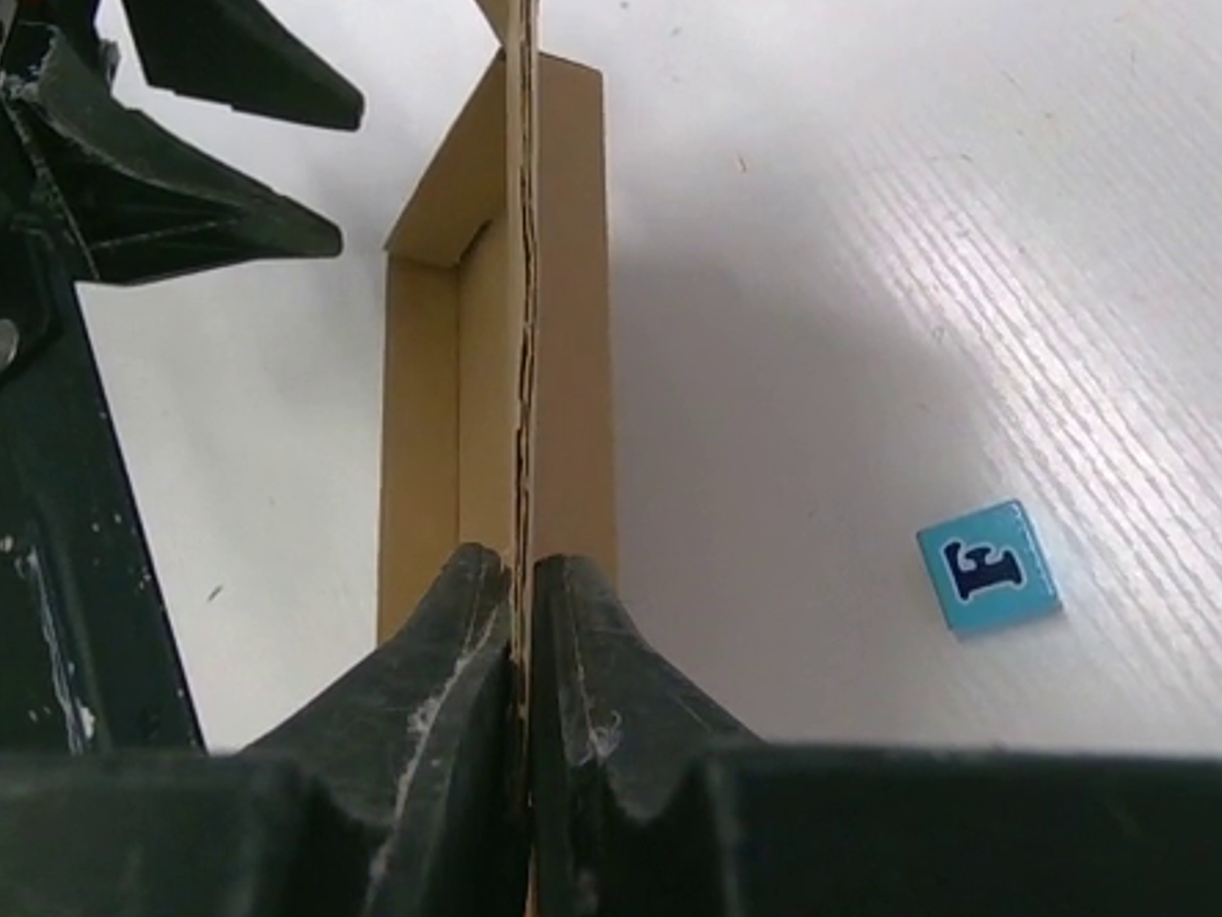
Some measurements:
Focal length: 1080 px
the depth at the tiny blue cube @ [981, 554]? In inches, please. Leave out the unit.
11.4
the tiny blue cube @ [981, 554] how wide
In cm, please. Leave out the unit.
2.8
